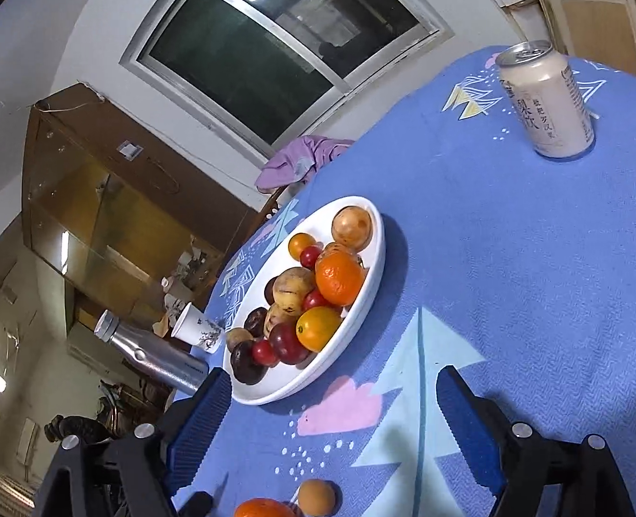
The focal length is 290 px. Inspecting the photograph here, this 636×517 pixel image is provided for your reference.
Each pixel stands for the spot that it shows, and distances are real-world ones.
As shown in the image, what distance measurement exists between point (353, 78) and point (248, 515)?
152.9cm

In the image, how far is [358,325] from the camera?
0.219 metres

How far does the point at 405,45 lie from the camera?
1.070 metres

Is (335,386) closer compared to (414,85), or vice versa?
(335,386)

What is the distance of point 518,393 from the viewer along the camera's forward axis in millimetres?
115

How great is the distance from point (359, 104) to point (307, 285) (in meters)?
1.212

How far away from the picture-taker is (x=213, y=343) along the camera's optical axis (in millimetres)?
492

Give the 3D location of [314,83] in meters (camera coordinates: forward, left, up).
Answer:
(1.298, 0.028, 0.888)

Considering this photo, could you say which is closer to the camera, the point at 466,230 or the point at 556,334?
the point at 556,334

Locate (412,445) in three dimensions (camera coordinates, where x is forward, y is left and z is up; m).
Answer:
(0.144, -0.056, -0.111)

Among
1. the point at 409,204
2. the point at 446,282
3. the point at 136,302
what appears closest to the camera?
the point at 446,282

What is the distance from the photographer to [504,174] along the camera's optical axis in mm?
217

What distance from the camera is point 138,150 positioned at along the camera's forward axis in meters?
1.201

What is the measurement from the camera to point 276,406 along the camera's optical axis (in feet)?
0.875

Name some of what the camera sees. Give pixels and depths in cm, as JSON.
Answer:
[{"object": "white plate", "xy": [372, 291], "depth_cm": 22.0}, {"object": "small tan fruit", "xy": [317, 498], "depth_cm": 14.3}]

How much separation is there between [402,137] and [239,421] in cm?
45.7

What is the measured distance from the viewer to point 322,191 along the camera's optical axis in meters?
0.521

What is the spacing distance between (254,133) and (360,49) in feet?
2.373
